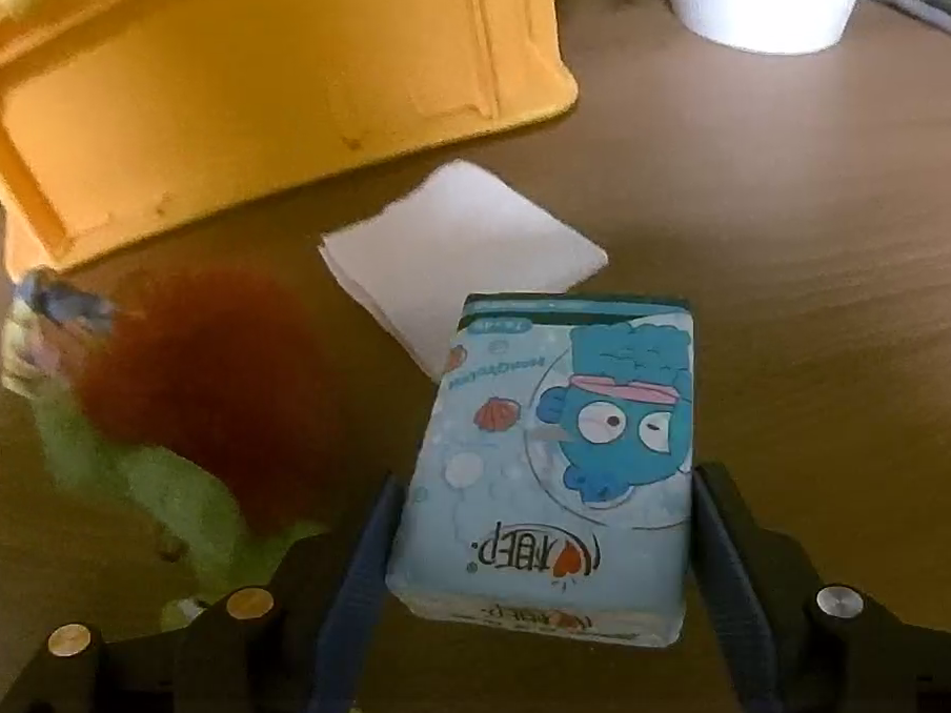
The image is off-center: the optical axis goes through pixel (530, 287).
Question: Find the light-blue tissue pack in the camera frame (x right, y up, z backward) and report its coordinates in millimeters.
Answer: (0, -34, -103)

